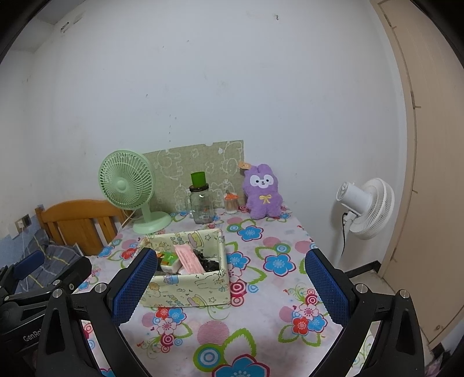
In a left-to-right mirrored copy of this picture, which half holds the green fan: right or left?
=> right
If we keep only the pixel columns to the right of the purple plush bunny's center, is the green fan's center kept?
=> no
